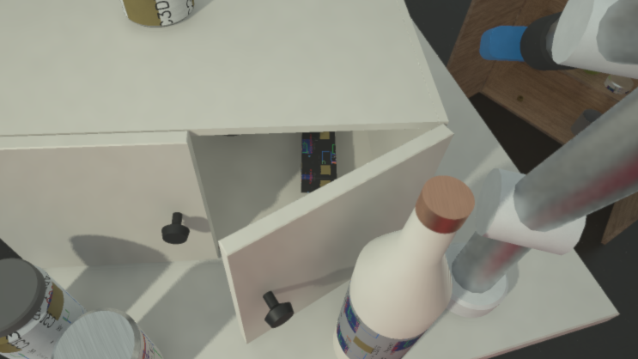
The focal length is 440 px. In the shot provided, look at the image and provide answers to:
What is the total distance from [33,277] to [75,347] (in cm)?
7.2

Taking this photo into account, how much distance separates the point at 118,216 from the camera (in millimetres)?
439

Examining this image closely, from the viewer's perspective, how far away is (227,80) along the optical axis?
15.91 inches

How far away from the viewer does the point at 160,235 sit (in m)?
0.480

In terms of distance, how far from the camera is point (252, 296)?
39.0 centimetres

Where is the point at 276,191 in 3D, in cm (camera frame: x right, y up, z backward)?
(-5.8, -1.7, -59.8)

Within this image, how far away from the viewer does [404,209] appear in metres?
0.463

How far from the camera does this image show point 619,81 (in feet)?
5.292

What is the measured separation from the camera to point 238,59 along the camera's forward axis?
16.61 inches

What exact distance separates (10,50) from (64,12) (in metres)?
0.071

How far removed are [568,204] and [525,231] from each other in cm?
6.9

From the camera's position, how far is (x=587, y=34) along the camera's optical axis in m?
0.334

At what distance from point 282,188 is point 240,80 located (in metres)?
0.224

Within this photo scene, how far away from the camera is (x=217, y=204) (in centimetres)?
58.0

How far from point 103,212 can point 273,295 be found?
191mm

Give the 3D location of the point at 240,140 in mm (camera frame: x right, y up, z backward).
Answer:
(-117, 58, -646)

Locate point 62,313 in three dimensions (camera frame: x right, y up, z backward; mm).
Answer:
(-244, -127, -409)
